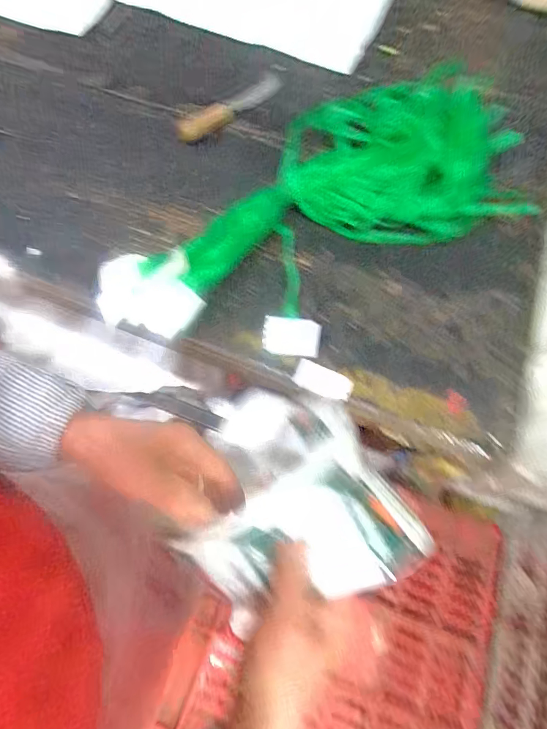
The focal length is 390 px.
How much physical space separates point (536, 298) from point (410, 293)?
0.506 ft

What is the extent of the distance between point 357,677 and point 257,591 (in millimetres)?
395

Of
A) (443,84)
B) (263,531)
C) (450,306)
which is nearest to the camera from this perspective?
(263,531)

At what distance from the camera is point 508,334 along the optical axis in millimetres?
487

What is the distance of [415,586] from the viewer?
57.4cm

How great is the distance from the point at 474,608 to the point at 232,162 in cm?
77.2

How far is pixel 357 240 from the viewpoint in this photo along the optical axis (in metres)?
0.535

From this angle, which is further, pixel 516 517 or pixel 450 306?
pixel 516 517

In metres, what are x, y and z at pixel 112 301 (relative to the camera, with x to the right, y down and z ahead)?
(-0.184, -0.072, 0.446)

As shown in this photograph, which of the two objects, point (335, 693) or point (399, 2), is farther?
point (399, 2)

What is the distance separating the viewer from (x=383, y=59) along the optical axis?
0.715 meters

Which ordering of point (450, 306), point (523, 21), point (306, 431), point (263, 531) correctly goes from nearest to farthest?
point (263, 531)
point (306, 431)
point (450, 306)
point (523, 21)

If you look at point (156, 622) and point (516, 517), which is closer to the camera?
point (156, 622)

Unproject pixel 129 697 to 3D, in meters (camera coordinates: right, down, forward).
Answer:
(-0.160, 0.369, 0.433)

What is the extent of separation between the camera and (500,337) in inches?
19.15

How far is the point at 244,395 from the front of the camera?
18.61 inches

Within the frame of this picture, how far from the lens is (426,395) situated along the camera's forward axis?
1.522 feet

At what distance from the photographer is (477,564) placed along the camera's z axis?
23.12 inches

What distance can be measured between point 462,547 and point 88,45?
997 millimetres

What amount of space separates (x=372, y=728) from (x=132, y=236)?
73.0cm

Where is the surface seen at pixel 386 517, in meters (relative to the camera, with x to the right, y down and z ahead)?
(0.079, 0.107, 0.274)

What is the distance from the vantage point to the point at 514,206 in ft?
1.805

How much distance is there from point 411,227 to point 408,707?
2.109 feet
